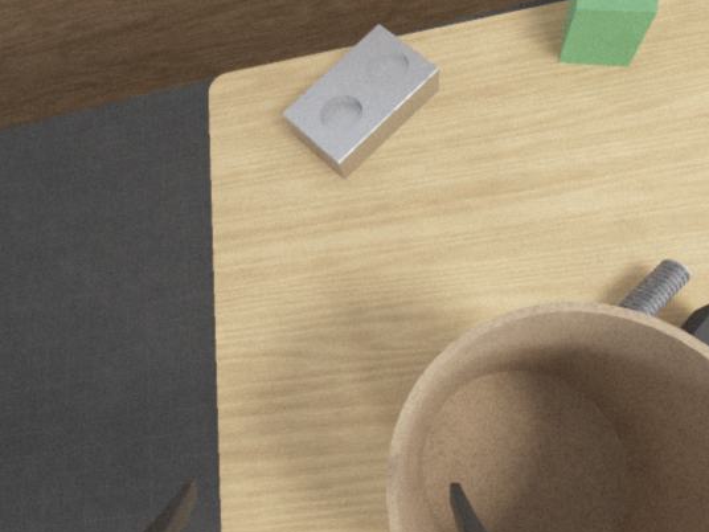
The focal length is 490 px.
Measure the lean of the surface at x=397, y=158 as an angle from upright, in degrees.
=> roughly 90 degrees
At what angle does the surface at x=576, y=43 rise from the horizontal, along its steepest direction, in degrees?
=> roughly 90 degrees
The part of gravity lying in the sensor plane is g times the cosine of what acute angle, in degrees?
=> roughly 69 degrees
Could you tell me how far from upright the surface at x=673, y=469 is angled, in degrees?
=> roughly 4 degrees
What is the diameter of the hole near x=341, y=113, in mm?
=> roughly 26 millimeters
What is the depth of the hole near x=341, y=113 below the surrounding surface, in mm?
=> roughly 7 millimeters
